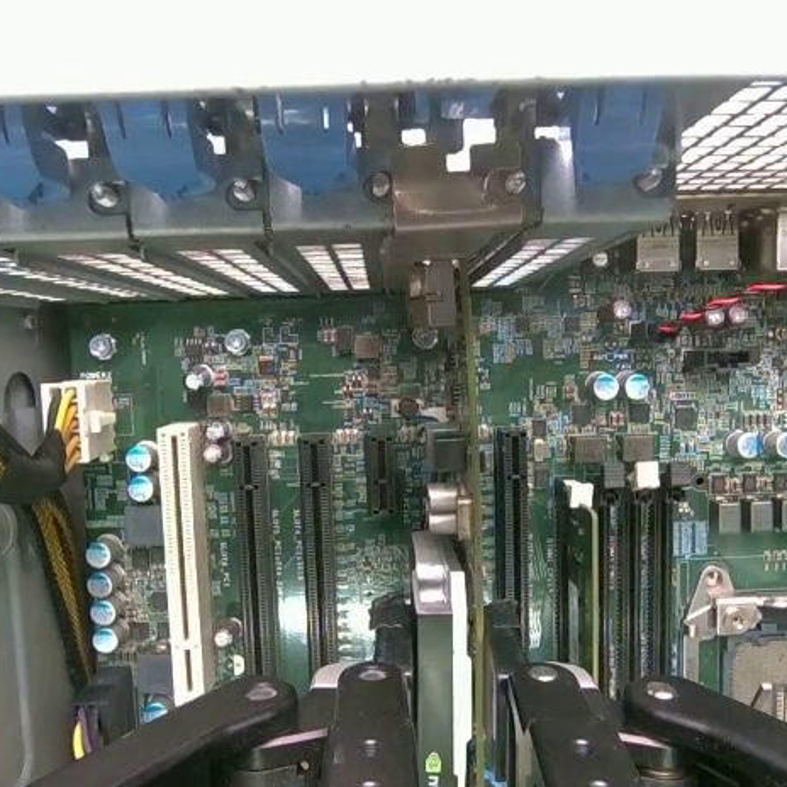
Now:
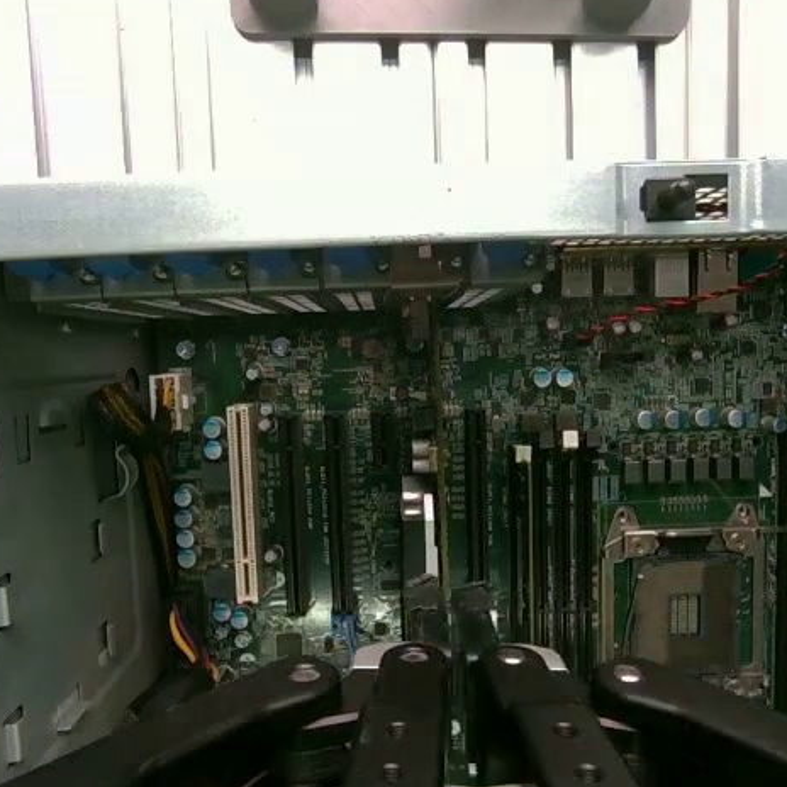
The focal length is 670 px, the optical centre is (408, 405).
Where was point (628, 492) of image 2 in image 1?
[720, 545]
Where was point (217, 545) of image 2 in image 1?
[151, 618]
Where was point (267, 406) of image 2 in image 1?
[216, 426]
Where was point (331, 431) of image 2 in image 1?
[308, 461]
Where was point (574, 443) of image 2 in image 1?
[653, 480]
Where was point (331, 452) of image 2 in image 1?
[308, 490]
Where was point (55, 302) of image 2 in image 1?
out of view
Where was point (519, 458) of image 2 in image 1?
[576, 502]
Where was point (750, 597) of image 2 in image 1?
out of view
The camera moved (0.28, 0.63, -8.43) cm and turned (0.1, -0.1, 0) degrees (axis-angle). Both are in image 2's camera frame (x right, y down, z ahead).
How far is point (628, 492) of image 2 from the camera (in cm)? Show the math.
Match in image 1: (720, 545)
Lens distortion: small
Without the rotation = (720, 545) rotated by (-0.1, 0.1, 0) degrees = (722, 546)
Disparity in x = 722 - 628 = 94 px
Pixels from centre = 722 - 408 = 314 px
Depth = (focal length * move right - pixels from centre * move ahead) / disparity = (670 * 0.28 - 314 * (-8.43)) / 94 = (187.6 - (-2647.02)) / 94 = 2834.62 / 94 = 30.2 cm
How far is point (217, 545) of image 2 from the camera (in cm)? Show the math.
Match in image 1: (151, 618)
Lens distortion: small
Without the rotation = (151, 618) rotated by (-0.1, 0.1, 0) degrees = (152, 619)
Disparity in y = 619 - 545 = 74 px
Pixels from centre = 619 - 405 = 214 px
Depth = (focal length * move down - pixels from centre * move ahead) / disparity = (670 * 0.63 - 214 * (-8.43)) / 74 = (422.1 - (-1804.02)) / 74 = 2226.12 / 74 = 30.1 cm
